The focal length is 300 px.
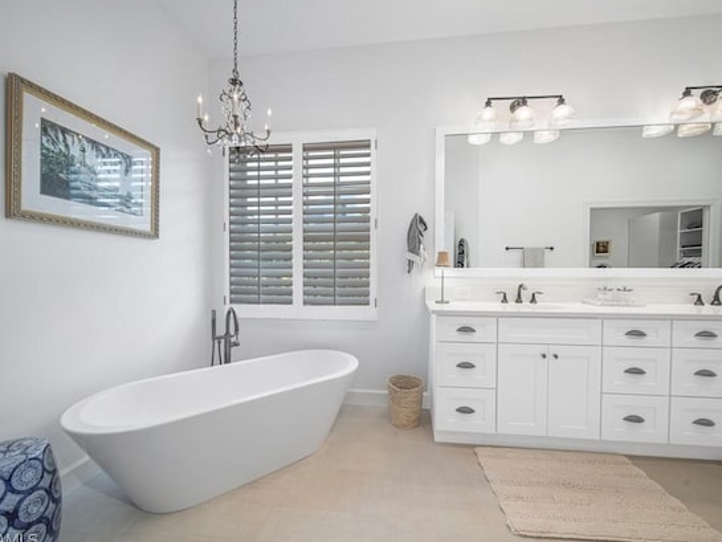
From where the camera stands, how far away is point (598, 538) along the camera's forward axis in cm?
129

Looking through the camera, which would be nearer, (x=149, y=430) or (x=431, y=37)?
(x=149, y=430)

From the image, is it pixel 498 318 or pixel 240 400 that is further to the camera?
pixel 498 318

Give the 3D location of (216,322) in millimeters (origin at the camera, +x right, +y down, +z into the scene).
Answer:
(-1323, 479, 2828)

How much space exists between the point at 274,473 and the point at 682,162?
356cm

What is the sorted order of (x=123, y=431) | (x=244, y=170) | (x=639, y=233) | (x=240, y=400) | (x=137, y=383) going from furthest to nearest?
1. (x=244, y=170)
2. (x=639, y=233)
3. (x=137, y=383)
4. (x=240, y=400)
5. (x=123, y=431)

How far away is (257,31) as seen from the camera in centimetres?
246

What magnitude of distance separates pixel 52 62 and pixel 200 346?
2.06 meters

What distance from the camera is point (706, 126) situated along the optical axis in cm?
216

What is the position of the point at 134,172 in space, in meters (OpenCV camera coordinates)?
(-1.49, -0.64, 2.05)

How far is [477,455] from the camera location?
1.91 metres

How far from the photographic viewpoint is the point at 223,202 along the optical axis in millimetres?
2805

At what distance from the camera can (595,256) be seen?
229cm

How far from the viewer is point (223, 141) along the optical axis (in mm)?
1645

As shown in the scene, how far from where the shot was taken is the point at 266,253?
9.01ft

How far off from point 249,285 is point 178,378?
952mm

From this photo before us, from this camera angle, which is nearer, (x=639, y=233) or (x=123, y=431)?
(x=123, y=431)

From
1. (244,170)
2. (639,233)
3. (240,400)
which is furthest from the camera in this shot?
(244,170)

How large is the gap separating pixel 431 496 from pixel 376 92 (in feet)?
9.55

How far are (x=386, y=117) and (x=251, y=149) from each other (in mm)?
1189

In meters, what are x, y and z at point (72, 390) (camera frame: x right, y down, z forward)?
(-1.56, 0.65, 1.69)

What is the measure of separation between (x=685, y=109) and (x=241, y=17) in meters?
3.34

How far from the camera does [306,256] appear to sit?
8.75 ft
